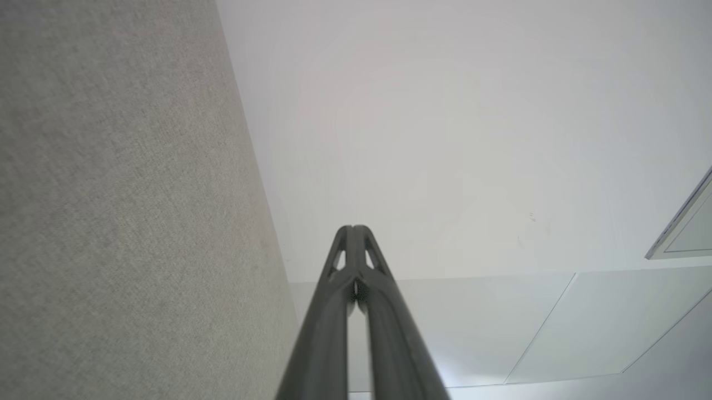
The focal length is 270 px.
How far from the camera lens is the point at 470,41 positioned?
42.1 cm

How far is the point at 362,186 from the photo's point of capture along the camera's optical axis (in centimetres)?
59.9

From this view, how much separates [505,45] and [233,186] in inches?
18.13

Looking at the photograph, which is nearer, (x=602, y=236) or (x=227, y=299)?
(x=227, y=299)

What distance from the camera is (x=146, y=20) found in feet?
0.62

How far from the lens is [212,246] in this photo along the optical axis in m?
0.26

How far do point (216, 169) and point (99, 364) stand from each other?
0.18 meters

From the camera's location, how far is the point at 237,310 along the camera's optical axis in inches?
12.32

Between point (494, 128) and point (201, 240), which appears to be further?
point (494, 128)

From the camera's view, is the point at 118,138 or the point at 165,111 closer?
the point at 118,138

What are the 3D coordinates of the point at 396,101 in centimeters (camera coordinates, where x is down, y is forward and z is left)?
(-16.3, 49.7, -8.3)

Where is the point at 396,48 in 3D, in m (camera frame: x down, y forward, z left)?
(-0.238, 0.451, -0.076)

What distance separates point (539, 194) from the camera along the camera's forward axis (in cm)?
55.8

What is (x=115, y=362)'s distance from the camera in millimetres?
156

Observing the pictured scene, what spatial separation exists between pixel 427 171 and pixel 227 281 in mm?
425

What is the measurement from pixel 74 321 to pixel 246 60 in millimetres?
455

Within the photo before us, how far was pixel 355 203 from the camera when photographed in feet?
2.04
